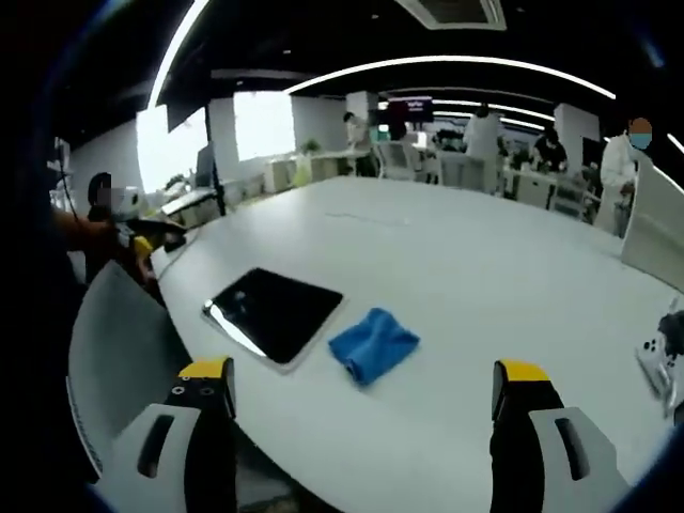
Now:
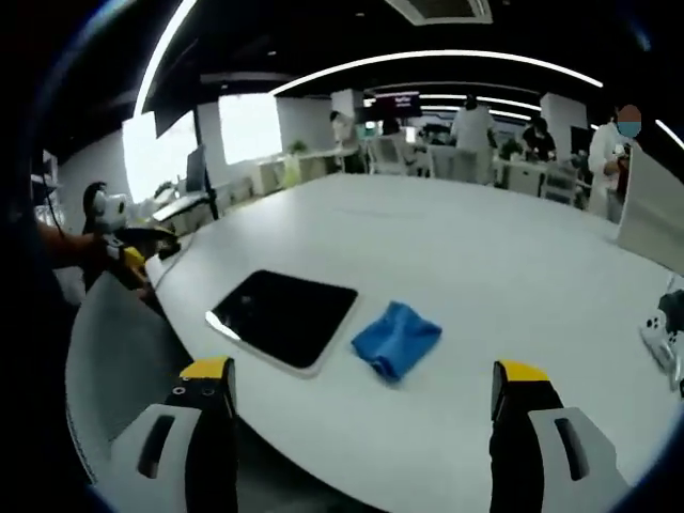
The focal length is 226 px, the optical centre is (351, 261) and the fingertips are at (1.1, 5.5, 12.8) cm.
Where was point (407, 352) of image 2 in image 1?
[381, 357]
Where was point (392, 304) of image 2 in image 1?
[374, 310]
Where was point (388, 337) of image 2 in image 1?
[364, 341]
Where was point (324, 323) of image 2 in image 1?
[307, 323]
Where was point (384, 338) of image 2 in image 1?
[360, 342]
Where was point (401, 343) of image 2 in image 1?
[375, 349]
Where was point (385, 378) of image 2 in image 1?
[356, 381]
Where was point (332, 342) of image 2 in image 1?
[312, 342]
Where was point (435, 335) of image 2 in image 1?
[412, 343]
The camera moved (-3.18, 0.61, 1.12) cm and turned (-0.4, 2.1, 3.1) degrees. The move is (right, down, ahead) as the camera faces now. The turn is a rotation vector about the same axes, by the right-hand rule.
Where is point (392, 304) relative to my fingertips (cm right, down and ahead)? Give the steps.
Match in image 1: (374, 310)
Lens distortion: small
Without the rotation = (374, 310) rotated by (0.4, -2.1, -3.1) degrees = (368, 307)
Disparity in x = 368 - 392 = -24 px
Pixels from centre = 368 - 351 = 17 px
Depth = (focal length × move right - pixels from centre × move ahead) / disparity = (226 × (-3.18) - 17 × 1.12) / (-24) = (-718.68 - 19.04) / (-24) = -737.72 / (-24) = 30.7 cm
Right of the camera = (x - centre x) × depth / focal length = (392 - 351) × 30.7 / 226 = 5.6 cm
Down from the camera = (y - centre y) × depth / focal length = (304 - 261) × 30.7 / 226 = 5.8 cm
Offset = (right, down, depth) - fingertips = (5.6, 5.8, 30.7) - (1.1, 5.5, 12.8) = (4.5, 0.3, 17.9) cm
Between the fingers? no
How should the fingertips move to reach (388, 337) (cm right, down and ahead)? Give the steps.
Match in image 1: (364, 341)
Lens distortion: small
Without the rotation = (364, 341) rotated by (0.4, -2.1, -3.1) degrees = (360, 338)
Disparity in x = 360 - 388 = -28 px
Pixels from centre = 360 - 351 = 9 px
Depth = (focal length × move right - pixels from centre × move ahead) / disparity = (226 × (-3.18) - 9 × 1.12) / (-28) = (-718.68 - 10.08) / (-28) = -728.76 / (-28) = 26.0 cm
Right of the camera ≈ 4.4 cm
Down from the camera ≈ 9.1 cm
Offset = (right, down, depth) - fingertips = (4.4, 9.1, 26.0) - (1.1, 5.5, 12.8) = (3.3, 3.6, 13.2) cm
Between the fingers? no
